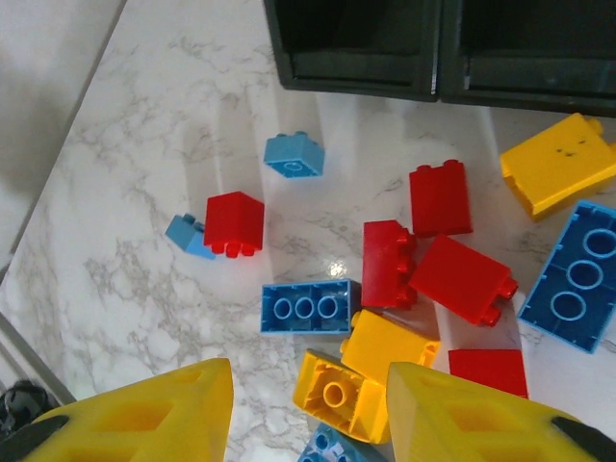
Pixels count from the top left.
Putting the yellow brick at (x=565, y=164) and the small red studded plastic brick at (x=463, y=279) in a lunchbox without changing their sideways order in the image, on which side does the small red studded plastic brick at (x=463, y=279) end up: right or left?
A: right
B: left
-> B
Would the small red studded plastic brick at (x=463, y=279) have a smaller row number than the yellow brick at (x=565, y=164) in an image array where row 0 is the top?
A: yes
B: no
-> B
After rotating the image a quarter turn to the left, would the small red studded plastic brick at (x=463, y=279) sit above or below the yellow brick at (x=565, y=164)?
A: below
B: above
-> A
